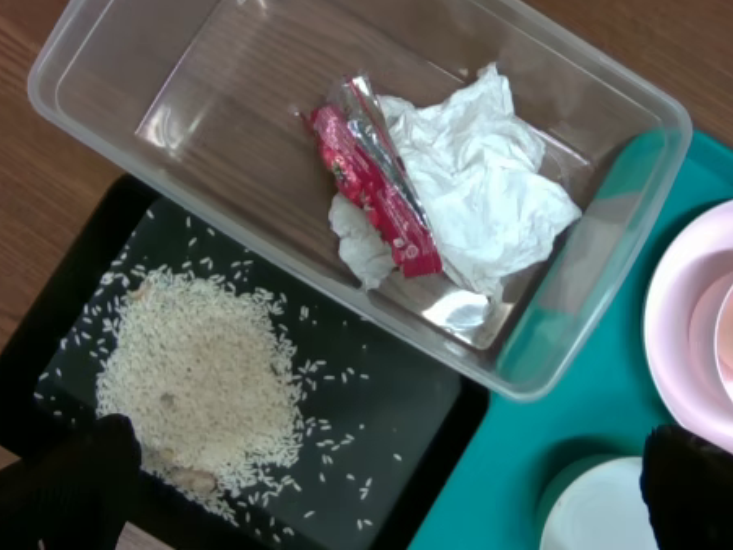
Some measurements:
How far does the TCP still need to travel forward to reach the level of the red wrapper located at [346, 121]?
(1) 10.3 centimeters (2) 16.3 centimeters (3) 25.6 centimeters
(3)
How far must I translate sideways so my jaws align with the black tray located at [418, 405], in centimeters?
Right: 1.7 centimeters
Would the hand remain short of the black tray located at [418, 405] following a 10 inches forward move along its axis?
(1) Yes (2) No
(2)
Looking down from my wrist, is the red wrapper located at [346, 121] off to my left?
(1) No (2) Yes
(2)
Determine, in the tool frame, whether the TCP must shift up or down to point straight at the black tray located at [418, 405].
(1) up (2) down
(2)
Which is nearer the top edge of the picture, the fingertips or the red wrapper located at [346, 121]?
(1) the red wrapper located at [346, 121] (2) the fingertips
(1)
